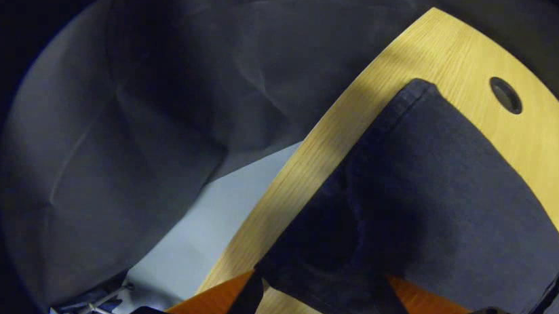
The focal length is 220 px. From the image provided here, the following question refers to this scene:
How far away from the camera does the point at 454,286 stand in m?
0.093

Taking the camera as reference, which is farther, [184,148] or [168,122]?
[184,148]

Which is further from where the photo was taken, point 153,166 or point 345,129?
point 153,166

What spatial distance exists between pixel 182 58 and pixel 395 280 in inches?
19.58

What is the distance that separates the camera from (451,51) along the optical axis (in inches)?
5.47

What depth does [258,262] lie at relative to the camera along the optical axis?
0.117m

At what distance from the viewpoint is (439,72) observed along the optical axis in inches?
5.28

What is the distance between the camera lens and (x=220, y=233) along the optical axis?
0.749 meters

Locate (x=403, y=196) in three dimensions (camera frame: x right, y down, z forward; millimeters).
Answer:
(76, 26, 115)

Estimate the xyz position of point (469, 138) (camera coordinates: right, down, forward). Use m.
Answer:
(0.139, -0.023, 0.117)

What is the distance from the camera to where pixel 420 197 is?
0.113 m

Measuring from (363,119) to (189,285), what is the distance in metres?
0.916

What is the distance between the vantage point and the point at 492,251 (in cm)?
9.3

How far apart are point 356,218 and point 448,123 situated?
0.347 ft

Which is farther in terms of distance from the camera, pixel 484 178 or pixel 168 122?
pixel 168 122

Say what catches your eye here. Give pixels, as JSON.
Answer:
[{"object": "pale floor", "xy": [190, 237]}, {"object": "wooden table", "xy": [536, 142]}]

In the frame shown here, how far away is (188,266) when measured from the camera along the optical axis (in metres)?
0.692

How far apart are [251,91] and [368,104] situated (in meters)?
0.407
